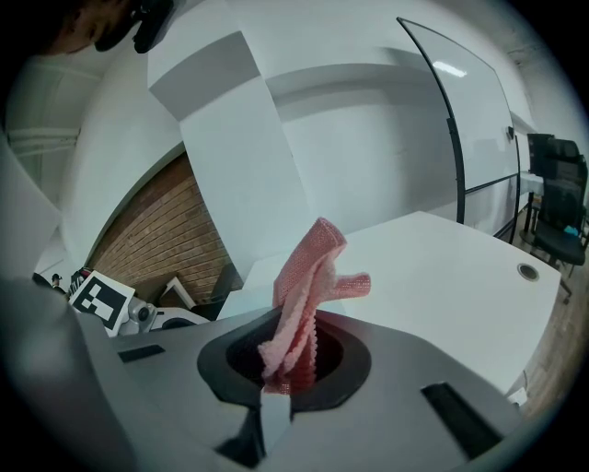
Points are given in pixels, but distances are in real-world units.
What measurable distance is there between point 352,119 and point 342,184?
0.346m

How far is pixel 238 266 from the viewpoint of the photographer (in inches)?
24.35

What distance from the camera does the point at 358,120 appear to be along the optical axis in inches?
21.36

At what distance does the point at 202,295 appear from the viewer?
0.929 metres

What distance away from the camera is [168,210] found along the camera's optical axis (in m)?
0.710

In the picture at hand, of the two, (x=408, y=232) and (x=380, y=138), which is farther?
(x=380, y=138)

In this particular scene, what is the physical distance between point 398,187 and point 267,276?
0.813 meters

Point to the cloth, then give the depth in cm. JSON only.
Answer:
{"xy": [307, 295], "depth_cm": 9.5}

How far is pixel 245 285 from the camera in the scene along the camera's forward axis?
0.446m

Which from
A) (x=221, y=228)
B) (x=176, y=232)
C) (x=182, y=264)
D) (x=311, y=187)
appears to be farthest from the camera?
(x=182, y=264)

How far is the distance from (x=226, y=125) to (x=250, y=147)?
0.137 meters

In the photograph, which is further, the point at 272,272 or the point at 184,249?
the point at 184,249

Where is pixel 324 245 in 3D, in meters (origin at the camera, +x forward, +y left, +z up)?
(0.105, -0.023, -0.007)

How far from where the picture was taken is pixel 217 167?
473mm

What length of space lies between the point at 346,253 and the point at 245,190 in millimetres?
433

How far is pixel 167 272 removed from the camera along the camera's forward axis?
863mm

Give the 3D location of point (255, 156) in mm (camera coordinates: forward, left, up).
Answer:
(460, 145, 294)

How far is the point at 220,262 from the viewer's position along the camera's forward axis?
32.49 inches
